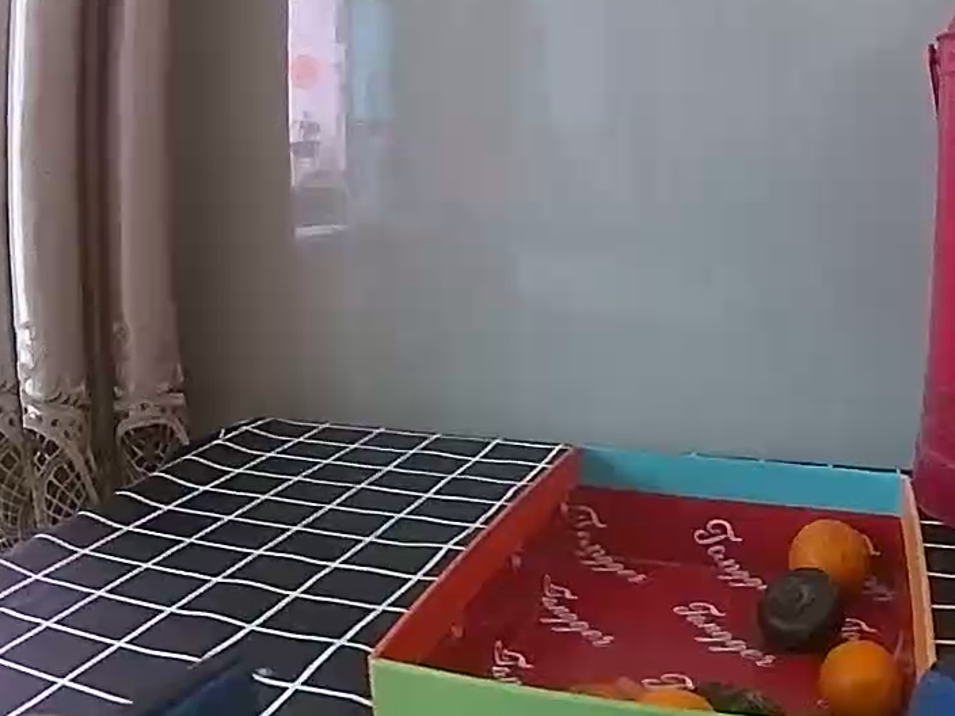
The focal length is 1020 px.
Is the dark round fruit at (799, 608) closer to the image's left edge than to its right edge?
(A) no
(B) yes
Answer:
(A)
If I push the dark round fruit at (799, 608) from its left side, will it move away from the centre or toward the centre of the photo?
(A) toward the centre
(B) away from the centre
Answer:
(B)
